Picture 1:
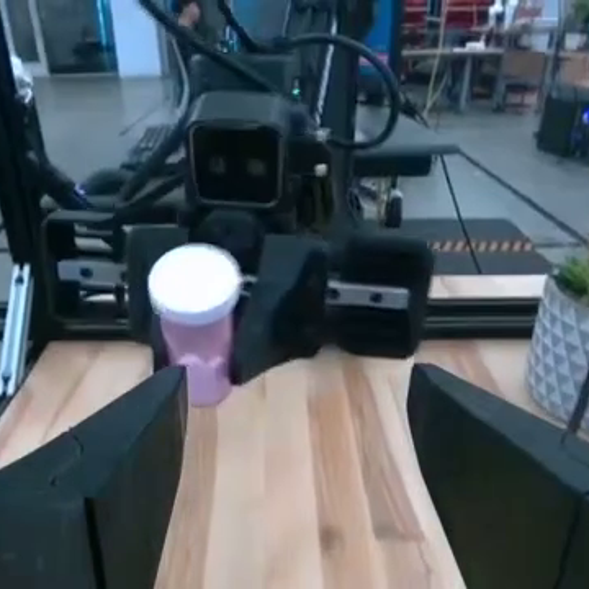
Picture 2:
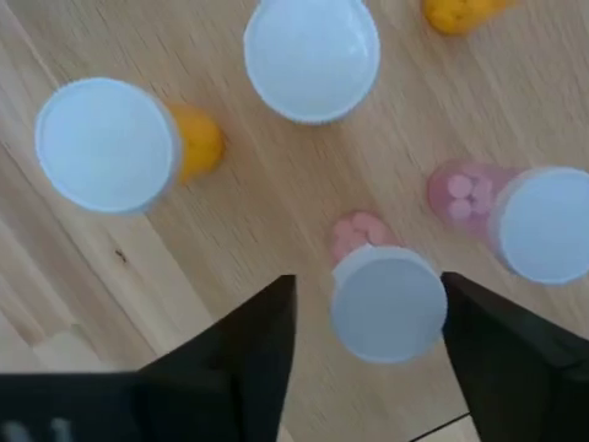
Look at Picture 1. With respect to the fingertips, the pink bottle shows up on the left side of the frame.
